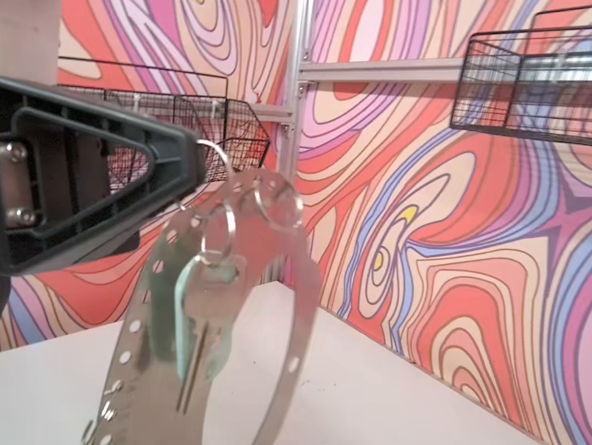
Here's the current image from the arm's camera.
If I'm looking through this camera, how far away is pixel <464, 417>?
=> 58.0 cm.
Estimate how far from the lens pixel <307, 115> is.
=> 88.9 cm.
how far between pixel <125, 132> and pixel <307, 115>
=> 80.2 cm.
Of pixel <393, 243> and pixel <125, 132>, which is a longer way from the camera?
=> Pixel <393, 243>.
